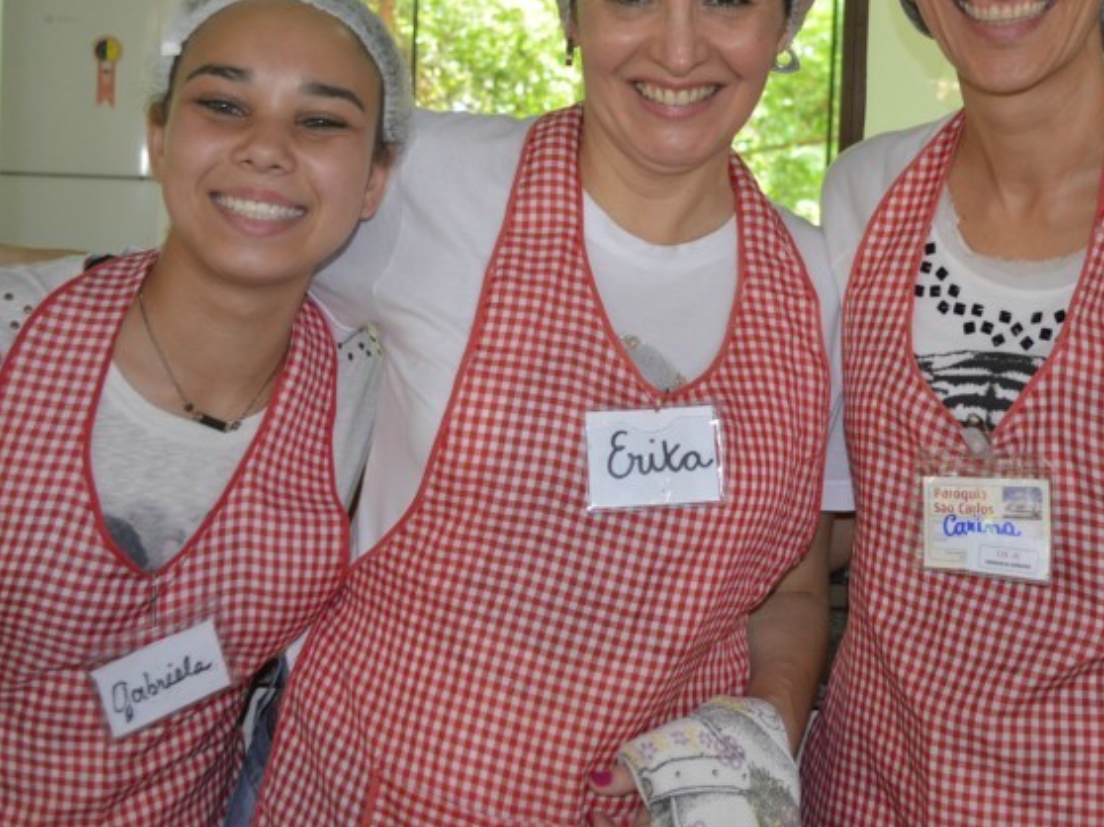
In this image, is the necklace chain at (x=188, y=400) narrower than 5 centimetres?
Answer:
No
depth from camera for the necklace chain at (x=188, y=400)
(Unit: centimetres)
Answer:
About 117.2 centimetres
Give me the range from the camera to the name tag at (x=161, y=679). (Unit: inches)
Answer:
About 44.4 inches
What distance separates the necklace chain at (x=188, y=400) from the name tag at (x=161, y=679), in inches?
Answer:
About 7.2 inches
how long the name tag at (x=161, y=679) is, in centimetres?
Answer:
About 8.6 centimetres
